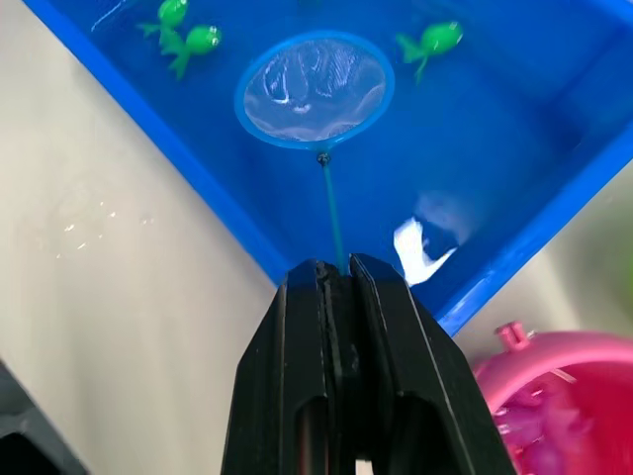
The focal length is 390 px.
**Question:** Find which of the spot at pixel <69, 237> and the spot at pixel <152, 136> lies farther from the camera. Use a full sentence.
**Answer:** Measured from the camera, the farther of the spot at pixel <69, 237> and the spot at pixel <152, 136> is the spot at pixel <69, 237>.

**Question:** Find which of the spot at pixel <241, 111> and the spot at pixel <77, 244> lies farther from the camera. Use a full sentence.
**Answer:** Measured from the camera, the farther of the spot at pixel <241, 111> and the spot at pixel <77, 244> is the spot at pixel <77, 244>.

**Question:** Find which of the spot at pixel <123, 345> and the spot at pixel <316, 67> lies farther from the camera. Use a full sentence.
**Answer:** Measured from the camera, the farther of the spot at pixel <123, 345> and the spot at pixel <316, 67> is the spot at pixel <123, 345>.

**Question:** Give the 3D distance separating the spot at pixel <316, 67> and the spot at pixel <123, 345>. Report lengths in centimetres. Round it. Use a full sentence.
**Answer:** The 3D distance between the spot at pixel <316, 67> and the spot at pixel <123, 345> comes to 18 centimetres.

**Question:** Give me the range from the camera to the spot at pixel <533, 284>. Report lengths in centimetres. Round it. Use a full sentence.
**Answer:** Seen from the camera, the spot at pixel <533, 284> lies at a depth of 20 centimetres.

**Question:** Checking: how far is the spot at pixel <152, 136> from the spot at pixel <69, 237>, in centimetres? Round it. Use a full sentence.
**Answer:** Between the spot at pixel <152, 136> and the spot at pixel <69, 237>, the distance is 11 centimetres.

